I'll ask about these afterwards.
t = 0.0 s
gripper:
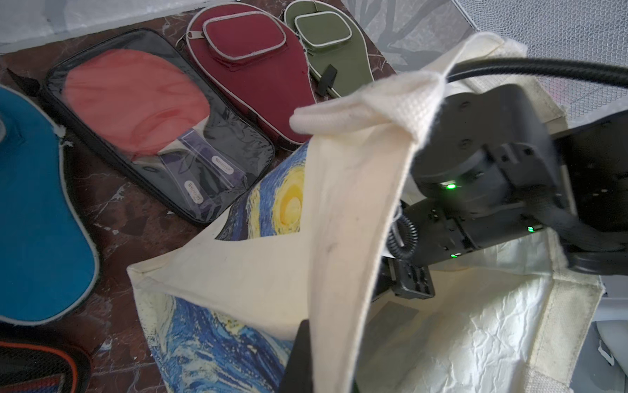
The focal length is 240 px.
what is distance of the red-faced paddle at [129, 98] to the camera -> ~32.6 centimeters
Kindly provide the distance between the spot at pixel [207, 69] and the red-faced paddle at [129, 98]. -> ~11.9 centimeters
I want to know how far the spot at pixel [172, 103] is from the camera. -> ~34.8 centimeters
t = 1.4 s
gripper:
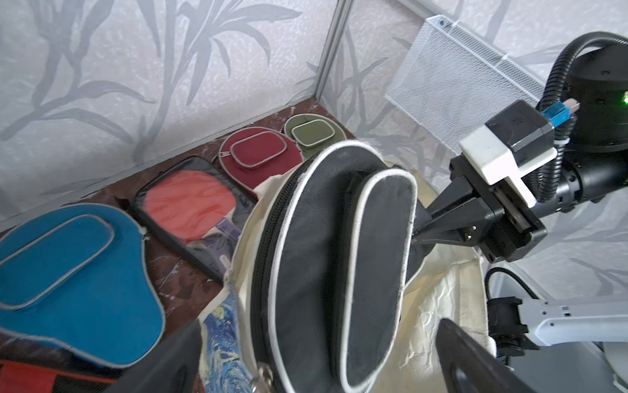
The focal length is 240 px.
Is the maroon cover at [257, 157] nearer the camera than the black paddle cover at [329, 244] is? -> no
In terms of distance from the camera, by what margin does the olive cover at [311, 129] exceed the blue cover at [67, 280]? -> ~36.5 centimeters
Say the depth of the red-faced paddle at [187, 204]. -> ~48.5 centimeters
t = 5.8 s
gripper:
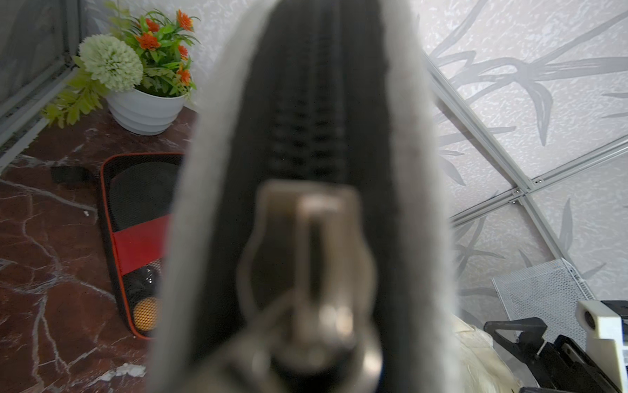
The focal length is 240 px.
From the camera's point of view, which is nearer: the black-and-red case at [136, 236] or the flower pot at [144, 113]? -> the black-and-red case
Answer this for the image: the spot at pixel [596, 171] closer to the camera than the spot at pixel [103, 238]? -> no
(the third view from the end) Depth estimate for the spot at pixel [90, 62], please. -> ~32.2 centimeters
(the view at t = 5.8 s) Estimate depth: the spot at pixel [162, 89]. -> ~39.2 centimeters
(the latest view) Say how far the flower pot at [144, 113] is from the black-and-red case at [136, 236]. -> ~19.2 centimeters
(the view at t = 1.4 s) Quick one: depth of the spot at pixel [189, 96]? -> ~53.4 centimeters
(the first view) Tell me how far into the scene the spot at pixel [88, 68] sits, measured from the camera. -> ~31.9 centimeters
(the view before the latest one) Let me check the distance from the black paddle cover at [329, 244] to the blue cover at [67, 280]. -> ~44.9 centimeters
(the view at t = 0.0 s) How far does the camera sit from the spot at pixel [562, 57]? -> ~42.9 centimeters
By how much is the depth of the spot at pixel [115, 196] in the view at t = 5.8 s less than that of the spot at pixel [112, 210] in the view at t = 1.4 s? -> 7.8 centimeters
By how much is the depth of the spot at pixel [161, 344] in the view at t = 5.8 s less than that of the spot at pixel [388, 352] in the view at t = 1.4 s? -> 11.2 centimeters
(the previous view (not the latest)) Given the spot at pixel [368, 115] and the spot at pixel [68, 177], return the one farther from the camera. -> the spot at pixel [368, 115]
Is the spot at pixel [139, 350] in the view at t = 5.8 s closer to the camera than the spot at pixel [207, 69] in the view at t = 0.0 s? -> yes
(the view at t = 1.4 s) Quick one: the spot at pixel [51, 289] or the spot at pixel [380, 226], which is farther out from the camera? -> the spot at pixel [51, 289]
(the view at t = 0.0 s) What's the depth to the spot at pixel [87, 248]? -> ~25.7 centimeters
